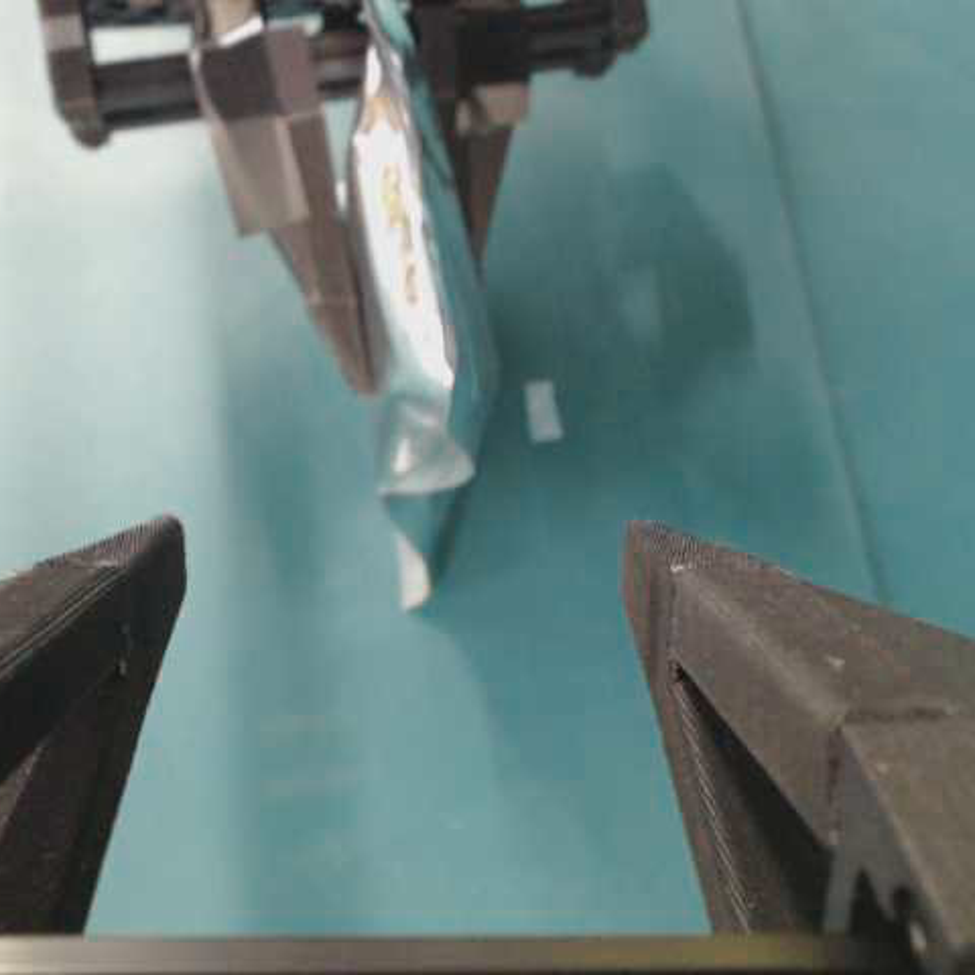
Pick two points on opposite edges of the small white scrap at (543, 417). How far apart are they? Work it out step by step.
Physical size ~ 1.9 cm
Edges: (539, 381), (547, 442)
Size in pixels = sqrt((547 - 539)**2 + (442 - 381)**2) = 62 px
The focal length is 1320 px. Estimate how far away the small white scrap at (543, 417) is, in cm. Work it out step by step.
Distance = focal length * physical size / size in pixels = 1320 * 1.9 / 62 = 40.5 cm
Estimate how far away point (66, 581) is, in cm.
12.7
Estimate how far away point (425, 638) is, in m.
0.378
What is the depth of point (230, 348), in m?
0.404
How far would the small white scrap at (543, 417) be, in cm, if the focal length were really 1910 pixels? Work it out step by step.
Distance = focal length * physical size / size in pixels = 1910 * 1.9 / 62 = 58.5 cm
